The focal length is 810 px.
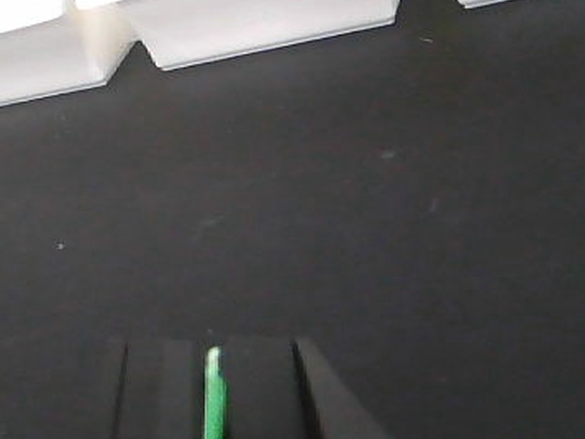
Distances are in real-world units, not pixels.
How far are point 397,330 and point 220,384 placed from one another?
0.140 meters

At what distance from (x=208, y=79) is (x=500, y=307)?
0.213 meters

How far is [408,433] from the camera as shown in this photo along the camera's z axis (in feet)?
0.683

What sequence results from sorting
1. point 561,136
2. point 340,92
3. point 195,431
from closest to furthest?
point 195,431 → point 561,136 → point 340,92

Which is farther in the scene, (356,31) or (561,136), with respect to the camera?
(356,31)

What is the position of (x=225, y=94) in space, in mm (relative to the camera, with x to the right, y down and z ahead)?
(-31, -59, 378)

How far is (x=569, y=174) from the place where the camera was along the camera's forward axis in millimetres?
262

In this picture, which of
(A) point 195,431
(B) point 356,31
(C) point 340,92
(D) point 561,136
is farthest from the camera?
(B) point 356,31

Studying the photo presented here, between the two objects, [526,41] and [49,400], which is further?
[526,41]

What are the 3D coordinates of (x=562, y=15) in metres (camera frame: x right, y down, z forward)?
(0.106, -0.081, 0.332)

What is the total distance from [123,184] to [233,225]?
0.073 meters

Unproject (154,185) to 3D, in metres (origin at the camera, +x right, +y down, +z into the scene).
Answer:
(-0.058, -0.014, 0.338)

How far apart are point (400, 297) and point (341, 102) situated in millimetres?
119

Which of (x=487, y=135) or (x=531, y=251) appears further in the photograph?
(x=487, y=135)

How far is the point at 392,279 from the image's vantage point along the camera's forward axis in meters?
0.251

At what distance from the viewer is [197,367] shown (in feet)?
0.333

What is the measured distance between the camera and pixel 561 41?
1.045ft

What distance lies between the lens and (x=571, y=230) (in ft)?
0.798

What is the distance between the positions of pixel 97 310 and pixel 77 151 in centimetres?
12.4

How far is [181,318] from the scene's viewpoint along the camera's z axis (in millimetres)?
269

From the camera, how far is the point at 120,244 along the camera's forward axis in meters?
0.313

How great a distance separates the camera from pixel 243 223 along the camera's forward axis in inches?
11.70
